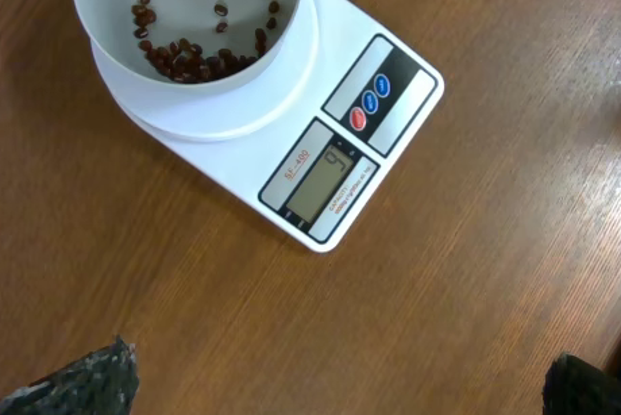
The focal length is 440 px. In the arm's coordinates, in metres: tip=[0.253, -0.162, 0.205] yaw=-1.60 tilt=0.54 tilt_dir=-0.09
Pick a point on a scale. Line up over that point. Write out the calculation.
Scale: at (297, 139)
Where the gripper would land: (333, 292)
Gap right in the image ≈ -0.026 m
Gap up in the image ≈ 0.102 m
Image right, in the arm's axes = (cos(yaw), sin(yaw)) = (cos(-1.60), sin(-1.60)) = (-0.029, -1.000)
Image up, in the arm's axes = (-sin(yaw), cos(yaw)) = (1.000, -0.029)
Move = gap right * image right + gap up * image up = -0.026 * (-0.029, -1.000) + 0.102 * (1.000, -0.029) = (0.103, 0.023) m
New position = tip + move = (0.253, -0.162) + (0.103, 0.023) = (0.356, -0.139) m
Length of the move = sqrt(0.103^2 + 0.023^2) = 0.106 m
Lined up before the move (within 0.02 m)? 0.106 >= 0.02, so no
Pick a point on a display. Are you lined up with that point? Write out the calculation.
Display: at (330, 171)
Where the gripper would land: (333, 292)
Gap right in the image ≈ -0.003 m
Gap up in the image ≈ 0.083 m
Image right, in the arm's axes = (cos(yaw), sin(yaw)) = (cos(-1.60), sin(-1.60)) = (-0.029, -1.000)
Image up, in the arm's axes = (-sin(yaw), cos(yaw)) = (1.000, -0.029)
Move = gap right * image right + gap up * image up = -0.003 * (-0.029, -1.000) + 0.083 * (1.000, -0.029) = (0.083, 0.001) m
New position = tip + move = (0.253, -0.162) + (0.083, 0.001) = (0.336, -0.161) m
Length of the move = sqrt(0.083^2 + 0.001^2) = 0.083 m
Lined up (within 0.02 m)? 0.083 >= 0.02, so no
